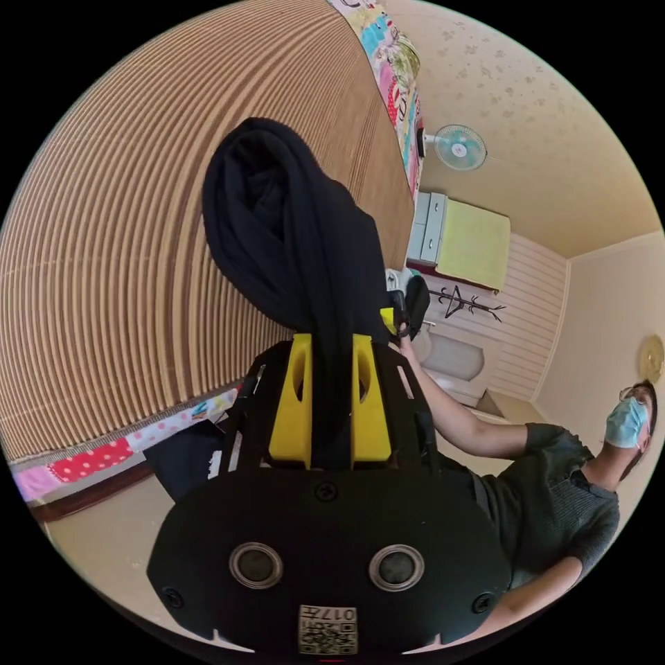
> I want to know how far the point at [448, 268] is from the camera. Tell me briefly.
Along the camera's viewing axis, the point at [448, 268] is 239.0 centimetres out.
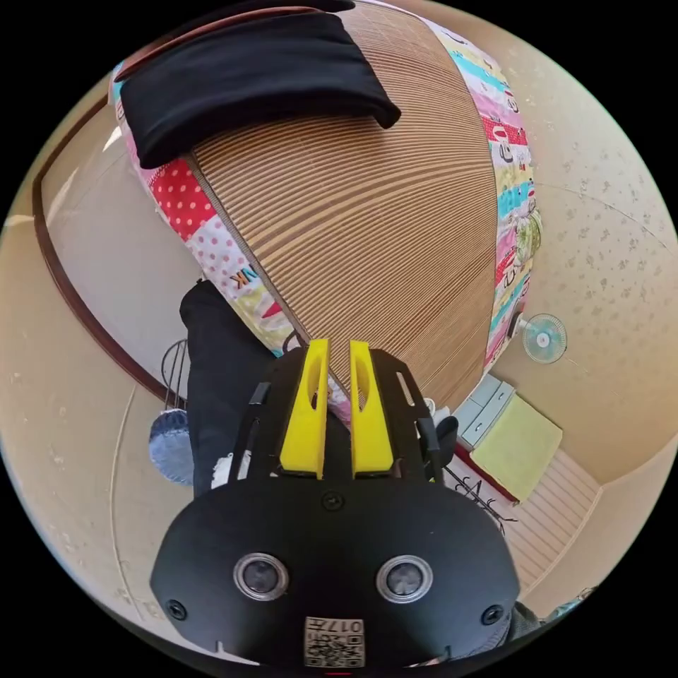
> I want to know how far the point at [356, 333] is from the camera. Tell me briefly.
Along the camera's viewing axis, the point at [356, 333] is 48.2 centimetres out.
